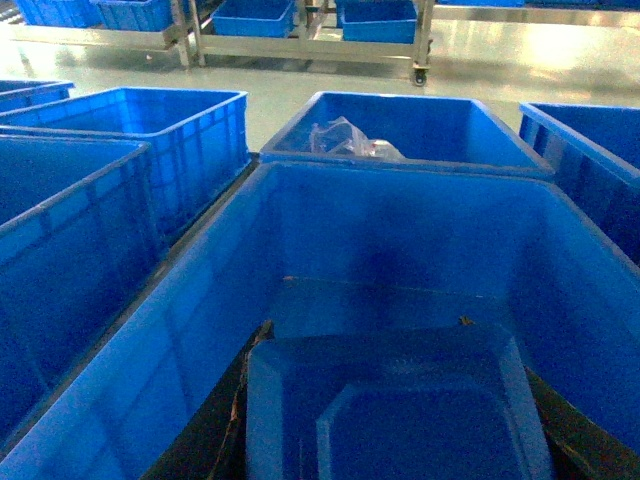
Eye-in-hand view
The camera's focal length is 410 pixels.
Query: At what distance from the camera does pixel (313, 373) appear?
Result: about 6.1 cm
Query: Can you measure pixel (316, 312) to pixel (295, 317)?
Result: about 2.5 cm
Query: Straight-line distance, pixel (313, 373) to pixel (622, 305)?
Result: about 30.6 cm
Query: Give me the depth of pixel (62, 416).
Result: about 17.1 cm
